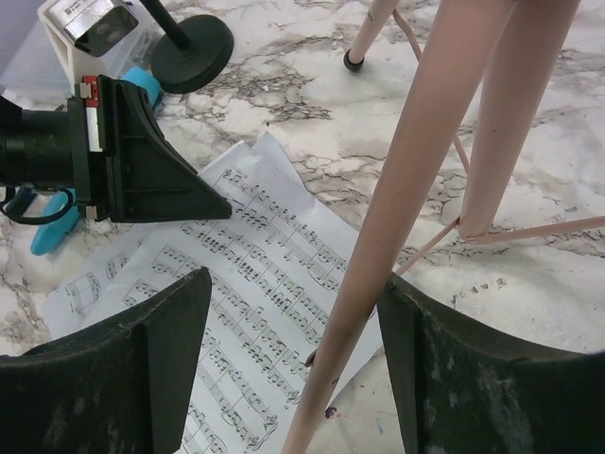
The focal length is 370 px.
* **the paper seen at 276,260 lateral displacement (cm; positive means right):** -1.9
